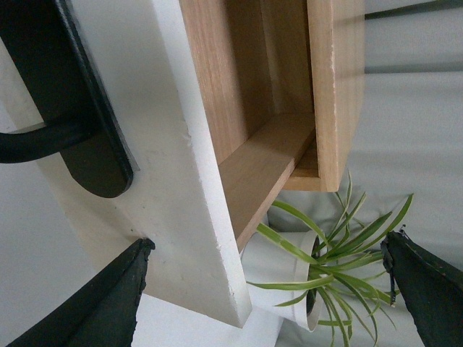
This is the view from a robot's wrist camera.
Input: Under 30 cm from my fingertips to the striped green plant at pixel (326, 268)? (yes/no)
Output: No.
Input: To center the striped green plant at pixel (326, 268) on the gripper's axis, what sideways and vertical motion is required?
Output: Right by 14.7 cm and down by 29.8 cm.
